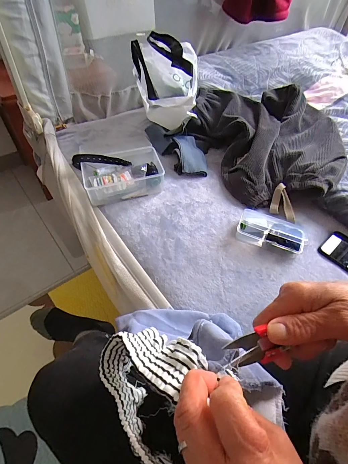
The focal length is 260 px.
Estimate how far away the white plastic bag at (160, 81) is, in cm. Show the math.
Endpoints: (161, 33), (173, 131)
True span ≈ 26.0 cm
Span in the image = √((173 − 161)² + (131 − 33)²) = 99 px
Depth = focal length × true span / span in the image = 260 × 26.0 / 99 = 68.3 cm
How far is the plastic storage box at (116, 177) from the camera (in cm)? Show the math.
Endpoints: (83, 186), (163, 168)
True span ≈ 18.9 cm
Span in the image = √((163 − 83)² + (186 − 168)²) = 82 px
Depth = focal length × true span / span in the image = 260 × 18.9 / 82 = 59.9 cm
